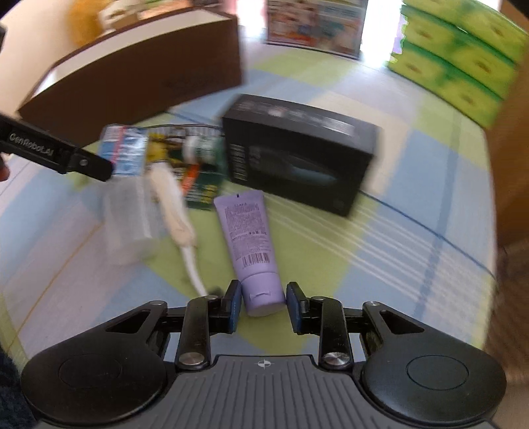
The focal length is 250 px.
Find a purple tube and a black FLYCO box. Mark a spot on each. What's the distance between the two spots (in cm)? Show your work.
Purple tube: at (243, 218), depth ≈ 18.5 cm
Black FLYCO box: at (309, 155), depth ≈ 17.8 cm
Difference in the image plane ≈ 6.8 cm
Depth difference = 18.5 − 17.8 = 0.7 cm
Distance = √(difference in the image plane² + depth difference²) = √(6.8² + 0.7²) = 6.8 cm
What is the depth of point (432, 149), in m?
0.271
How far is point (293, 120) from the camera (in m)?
0.173
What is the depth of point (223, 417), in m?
0.038
